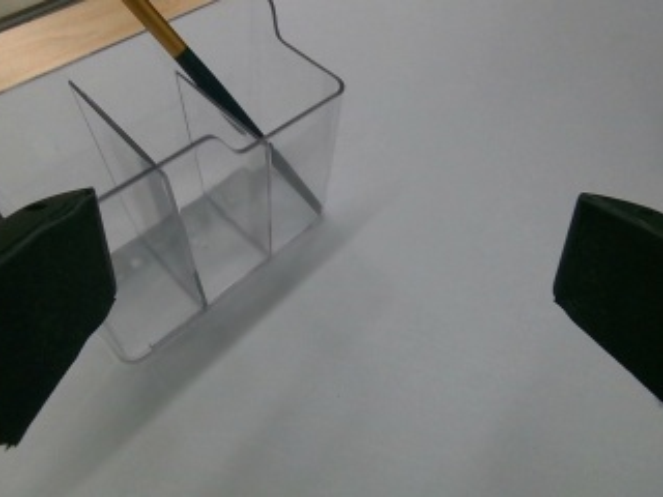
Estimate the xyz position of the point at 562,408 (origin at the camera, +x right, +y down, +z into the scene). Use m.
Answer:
(0.103, 0.072, 0.205)

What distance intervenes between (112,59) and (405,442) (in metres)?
0.189

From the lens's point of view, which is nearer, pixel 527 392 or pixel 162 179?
pixel 162 179

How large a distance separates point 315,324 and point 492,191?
0.137 metres

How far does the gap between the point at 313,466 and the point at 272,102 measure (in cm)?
16.4

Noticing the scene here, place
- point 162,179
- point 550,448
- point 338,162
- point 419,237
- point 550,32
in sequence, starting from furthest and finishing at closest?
point 550,32 > point 338,162 > point 419,237 > point 550,448 > point 162,179

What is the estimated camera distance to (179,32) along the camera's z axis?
333mm

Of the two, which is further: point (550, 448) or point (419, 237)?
point (419, 237)

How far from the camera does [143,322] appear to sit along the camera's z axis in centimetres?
18.2

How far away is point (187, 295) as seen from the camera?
0.191 meters

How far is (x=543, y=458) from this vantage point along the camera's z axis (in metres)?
0.192

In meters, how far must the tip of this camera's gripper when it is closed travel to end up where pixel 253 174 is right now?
0.070

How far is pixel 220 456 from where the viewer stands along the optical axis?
180 millimetres

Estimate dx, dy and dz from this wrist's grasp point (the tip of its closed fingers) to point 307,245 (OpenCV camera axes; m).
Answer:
(-0.012, 0.003, 0.132)

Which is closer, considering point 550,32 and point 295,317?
point 295,317

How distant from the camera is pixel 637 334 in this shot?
3.01 inches

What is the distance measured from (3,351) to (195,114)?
0.154m

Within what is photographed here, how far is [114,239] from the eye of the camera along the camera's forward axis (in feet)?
0.434

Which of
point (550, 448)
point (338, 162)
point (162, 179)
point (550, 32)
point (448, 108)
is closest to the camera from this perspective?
point (162, 179)

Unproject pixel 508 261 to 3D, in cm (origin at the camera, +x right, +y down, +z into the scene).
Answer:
(9.4, 0.7, 24.5)

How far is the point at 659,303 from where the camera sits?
0.236 ft

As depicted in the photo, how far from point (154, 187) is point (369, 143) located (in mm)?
179

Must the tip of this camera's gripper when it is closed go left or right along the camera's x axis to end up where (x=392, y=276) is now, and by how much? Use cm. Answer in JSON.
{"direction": "right", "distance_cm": 3.2}

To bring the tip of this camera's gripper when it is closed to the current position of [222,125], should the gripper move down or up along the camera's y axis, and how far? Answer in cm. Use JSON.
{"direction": "up", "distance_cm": 4.7}

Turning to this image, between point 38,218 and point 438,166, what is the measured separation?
0.242 m

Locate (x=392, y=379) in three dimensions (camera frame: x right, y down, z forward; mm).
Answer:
(27, 59, 204)

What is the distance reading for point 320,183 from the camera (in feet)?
0.710
